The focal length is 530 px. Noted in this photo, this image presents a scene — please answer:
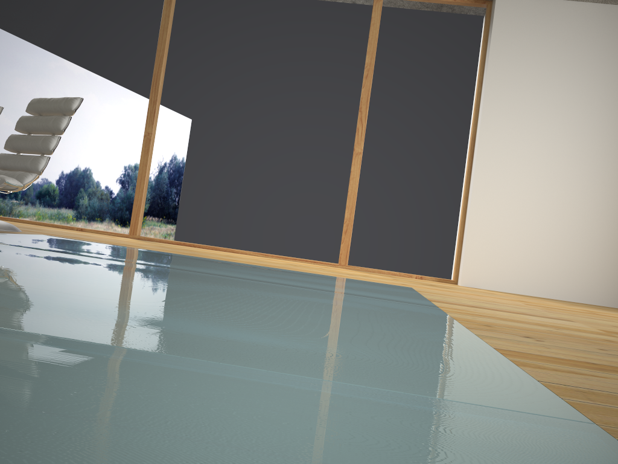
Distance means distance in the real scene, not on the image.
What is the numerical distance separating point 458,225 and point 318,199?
1.21 meters

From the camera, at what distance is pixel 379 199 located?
4610 mm

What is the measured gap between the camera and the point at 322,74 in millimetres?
4712

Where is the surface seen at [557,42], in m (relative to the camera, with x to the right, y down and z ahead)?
(2.05, -1.43, 4.41)

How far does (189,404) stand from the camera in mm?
621

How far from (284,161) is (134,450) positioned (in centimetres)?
428

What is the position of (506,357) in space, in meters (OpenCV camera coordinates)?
(0.46, 0.33, 1.24)

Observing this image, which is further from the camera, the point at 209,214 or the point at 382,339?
the point at 209,214

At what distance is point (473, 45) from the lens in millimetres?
4612

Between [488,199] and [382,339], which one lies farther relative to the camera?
[488,199]

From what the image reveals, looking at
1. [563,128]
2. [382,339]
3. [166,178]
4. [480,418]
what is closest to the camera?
[480,418]

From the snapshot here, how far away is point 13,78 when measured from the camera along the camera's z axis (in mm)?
4961

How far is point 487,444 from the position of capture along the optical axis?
625 millimetres

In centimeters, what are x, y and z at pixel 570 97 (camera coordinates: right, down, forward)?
(214, -97, 437)

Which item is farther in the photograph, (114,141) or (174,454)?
(114,141)

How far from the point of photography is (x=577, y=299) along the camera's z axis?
4.28 metres

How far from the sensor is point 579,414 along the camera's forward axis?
0.82m

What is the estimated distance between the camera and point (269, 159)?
4.71m

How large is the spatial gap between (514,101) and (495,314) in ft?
8.79

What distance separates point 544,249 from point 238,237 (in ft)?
8.39

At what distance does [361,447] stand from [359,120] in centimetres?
423

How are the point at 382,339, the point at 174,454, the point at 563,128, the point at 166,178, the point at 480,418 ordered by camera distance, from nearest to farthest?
1. the point at 174,454
2. the point at 480,418
3. the point at 382,339
4. the point at 563,128
5. the point at 166,178

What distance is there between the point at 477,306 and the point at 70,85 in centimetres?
414
